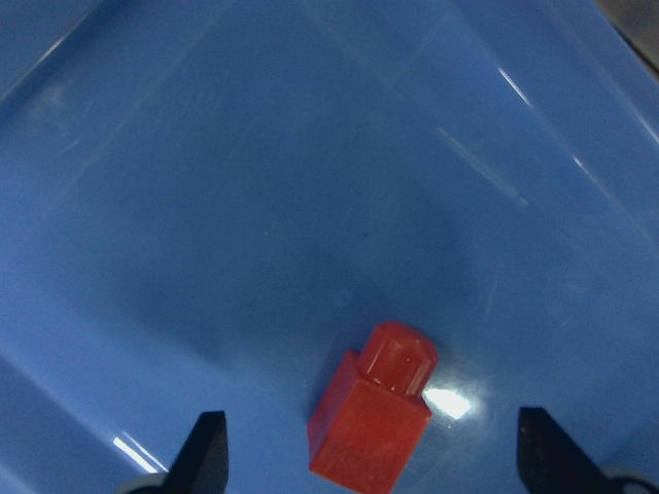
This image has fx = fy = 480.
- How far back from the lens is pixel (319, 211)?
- Measured from the camera, pixel (319, 211) is 19.1 cm away.
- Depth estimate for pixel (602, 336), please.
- Seen from the camera, pixel (602, 336) lies at a depth of 20.5 cm.
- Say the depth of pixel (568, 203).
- The distance between the lens and pixel (568, 203) is 19.7 cm.
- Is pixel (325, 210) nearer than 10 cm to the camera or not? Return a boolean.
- False
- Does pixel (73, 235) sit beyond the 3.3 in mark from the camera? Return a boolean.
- True
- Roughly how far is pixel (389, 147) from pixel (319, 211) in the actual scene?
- The vector from pixel (389, 147) to pixel (319, 211) has a length of 3.8 cm.
